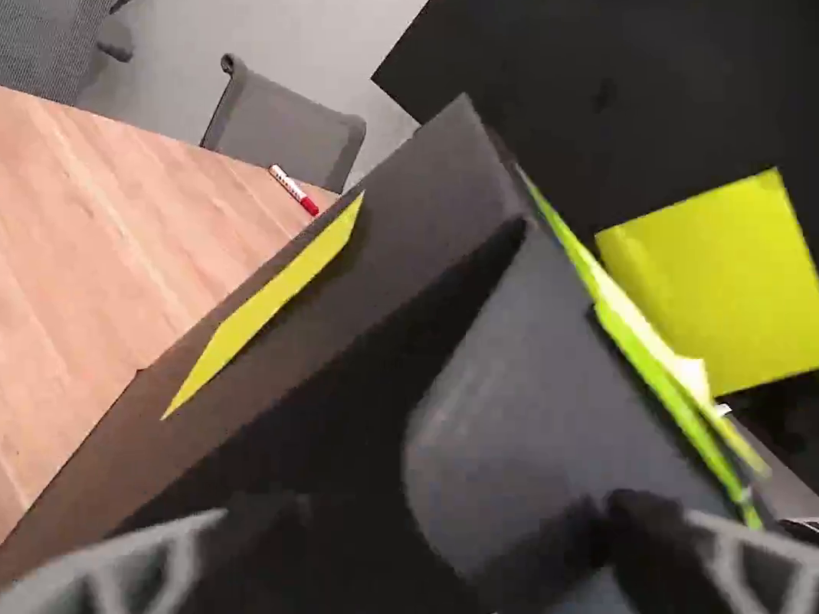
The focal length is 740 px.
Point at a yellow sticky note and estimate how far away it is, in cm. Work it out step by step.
Location: (721, 270)
Opposite edges: (685, 199), (754, 385)
Size in the image = √((754 − 685)² + (385 − 199)²) = 198 px
True size ≈ 7.6 cm
Depth = focal length × true size ÷ size in the image = 740 × 7.6 ÷ 198 = 28.4 cm
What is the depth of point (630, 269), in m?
0.29
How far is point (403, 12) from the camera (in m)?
1.89
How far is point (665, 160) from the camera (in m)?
1.42
